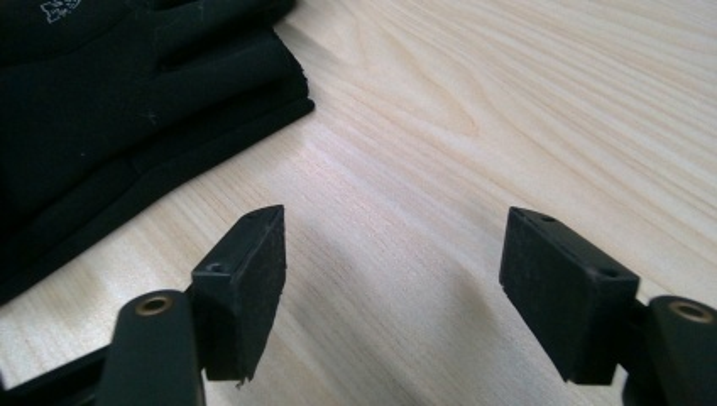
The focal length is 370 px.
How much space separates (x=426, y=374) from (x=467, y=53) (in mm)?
137

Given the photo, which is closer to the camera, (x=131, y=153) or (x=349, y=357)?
(x=349, y=357)

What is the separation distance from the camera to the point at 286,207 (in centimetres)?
13.0

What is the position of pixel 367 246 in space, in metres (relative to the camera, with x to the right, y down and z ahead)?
(0.003, 0.015, 0.125)

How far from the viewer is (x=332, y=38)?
0.558ft

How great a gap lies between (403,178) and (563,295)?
0.075 meters

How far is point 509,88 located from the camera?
0.523 feet

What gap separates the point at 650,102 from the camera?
0.158 metres

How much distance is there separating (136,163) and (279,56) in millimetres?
67

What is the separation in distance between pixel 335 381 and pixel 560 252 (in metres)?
0.071

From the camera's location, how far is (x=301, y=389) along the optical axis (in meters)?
0.105

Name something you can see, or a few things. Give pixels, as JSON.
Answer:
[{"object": "glove", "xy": [102, 102]}]

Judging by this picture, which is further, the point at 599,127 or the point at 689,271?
the point at 599,127

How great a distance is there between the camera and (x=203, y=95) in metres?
0.137

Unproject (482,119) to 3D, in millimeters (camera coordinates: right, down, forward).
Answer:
(51, -34, 151)

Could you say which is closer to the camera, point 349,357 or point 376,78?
point 349,357

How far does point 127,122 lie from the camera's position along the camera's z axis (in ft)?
0.424

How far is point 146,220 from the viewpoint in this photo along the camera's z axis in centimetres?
12.6
